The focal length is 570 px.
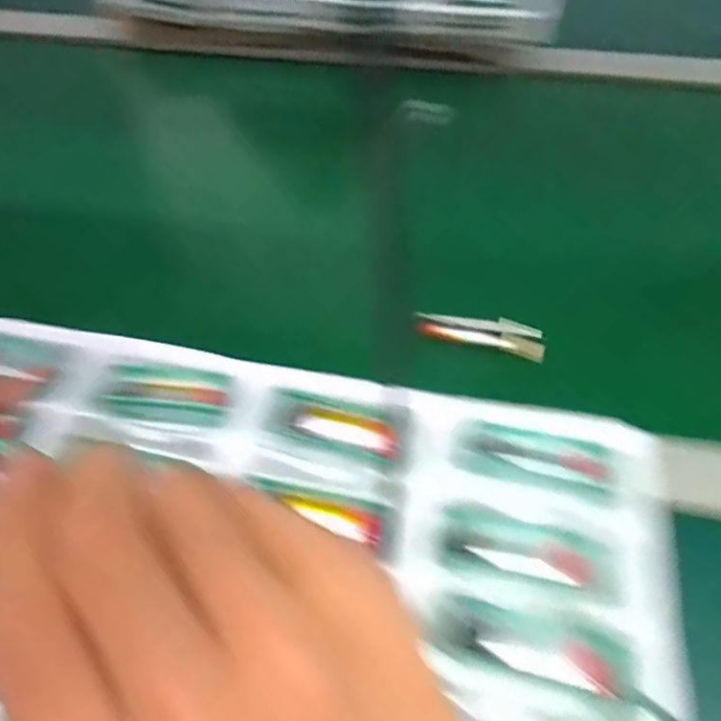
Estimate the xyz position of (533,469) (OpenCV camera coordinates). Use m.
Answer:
(0.097, 0.062, 0.336)

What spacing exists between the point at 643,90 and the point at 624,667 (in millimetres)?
571

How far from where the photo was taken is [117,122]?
696 millimetres

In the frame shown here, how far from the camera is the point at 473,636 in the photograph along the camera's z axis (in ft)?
0.94

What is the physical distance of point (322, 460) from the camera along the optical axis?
1.119 ft

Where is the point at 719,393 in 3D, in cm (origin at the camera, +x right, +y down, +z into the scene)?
(57.1, 5.2, 97.6)

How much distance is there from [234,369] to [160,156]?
510 mm

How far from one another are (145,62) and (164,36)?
39 mm

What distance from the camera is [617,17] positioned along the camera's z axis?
0.86 meters

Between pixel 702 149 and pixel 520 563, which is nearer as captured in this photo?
pixel 520 563

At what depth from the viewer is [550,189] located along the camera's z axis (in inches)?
25.87

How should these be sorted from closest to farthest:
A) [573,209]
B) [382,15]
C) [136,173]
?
[382,15] < [573,209] < [136,173]

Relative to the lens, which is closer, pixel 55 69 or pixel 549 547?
pixel 549 547

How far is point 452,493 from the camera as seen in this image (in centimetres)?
33.4

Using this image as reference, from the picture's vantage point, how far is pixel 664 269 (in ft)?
2.35

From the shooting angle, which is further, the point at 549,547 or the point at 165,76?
the point at 165,76

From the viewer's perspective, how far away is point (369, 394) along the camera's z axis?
35.4 cm

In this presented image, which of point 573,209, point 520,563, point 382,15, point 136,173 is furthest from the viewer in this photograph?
point 136,173

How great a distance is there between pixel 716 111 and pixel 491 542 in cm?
57.6

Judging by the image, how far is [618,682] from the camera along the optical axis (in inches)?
10.59

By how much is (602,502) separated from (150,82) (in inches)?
25.51

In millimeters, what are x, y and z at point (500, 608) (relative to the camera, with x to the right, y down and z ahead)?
(68, 123, 293)
